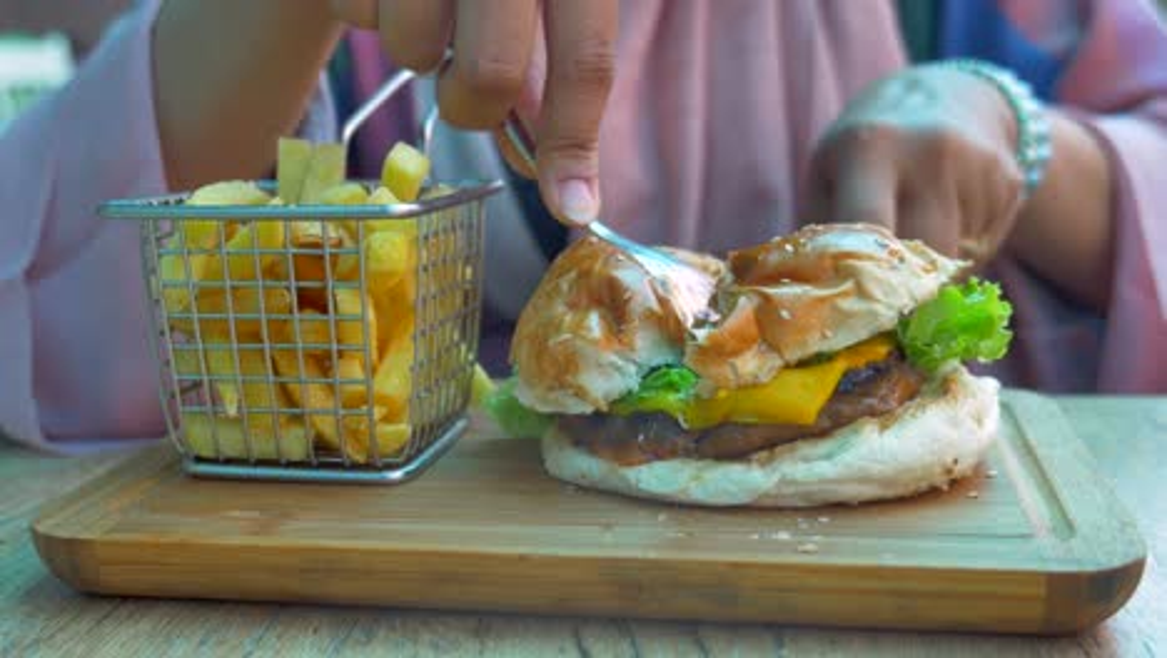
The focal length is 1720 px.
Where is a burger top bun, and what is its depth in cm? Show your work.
Location: (811, 297)
Edge pixels: (686, 350), (963, 262)
Apparent span = sqrt((963 - 686)**2 + (350 - 262)**2) = 291 px
Real span ~ 7.3 cm
Distance = focal length * real span / apparent span = 1720 * 7.3 / 291 = 43.1 cm
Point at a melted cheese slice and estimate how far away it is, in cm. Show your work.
Location: (784, 392)
Edge pixels: (684, 424), (891, 347)
Apparent span = sqrt((891 - 684)**2 + (424 - 347)**2) = 221 px
Real span ~ 5.5 cm
Distance = focal length * real span / apparent span = 1720 * 5.5 / 221 = 42.8 cm
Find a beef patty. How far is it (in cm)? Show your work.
Location: (744, 437)
Edge pixels: (577, 444), (918, 390)
Apparent span = sqrt((918 - 577)**2 + (444 - 390)**2) = 345 px
Real span ~ 8.9 cm
Distance = focal length * real span / apparent span = 1720 * 8.9 / 345 = 44.4 cm
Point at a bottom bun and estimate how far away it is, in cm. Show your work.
Location: (819, 462)
Edge pixels: (549, 472), (993, 432)
Apparent span = sqrt((993 - 549)**2 + (472 - 432)**2) = 446 px
Real span ~ 11.1 cm
Distance = focal length * real span / apparent span = 1720 * 11.1 / 446 = 42.8 cm
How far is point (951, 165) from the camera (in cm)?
56.3
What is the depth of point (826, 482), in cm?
42.4
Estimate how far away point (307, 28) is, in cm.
56.3
